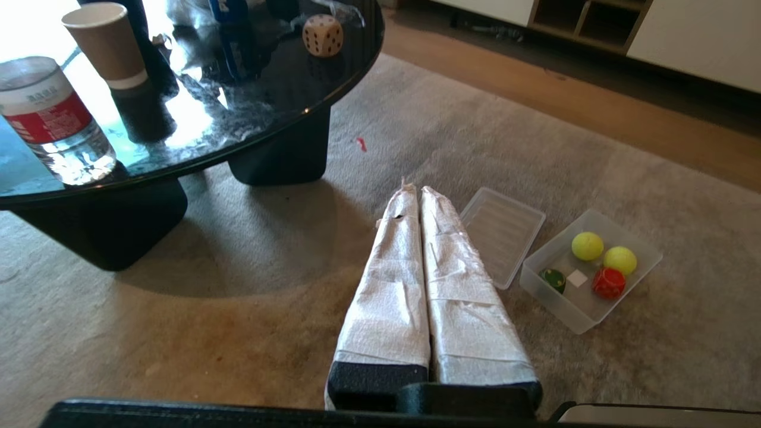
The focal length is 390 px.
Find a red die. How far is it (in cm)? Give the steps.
Position in the image: (609, 283)
Edges: (604, 297), (614, 269)
Size in the image = √((614 - 604)² + (297 - 269)²) = 30 px
Actual size ≈ 6.3 cm
Distance from the camera = focal length × actual size / size in the image = 390 × 6.3 / 30 = 81.9 cm
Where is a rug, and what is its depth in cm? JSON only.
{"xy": [207, 326], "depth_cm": 78.6}
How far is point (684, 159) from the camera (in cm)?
115.2
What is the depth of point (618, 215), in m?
0.990
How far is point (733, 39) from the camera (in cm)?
115.3
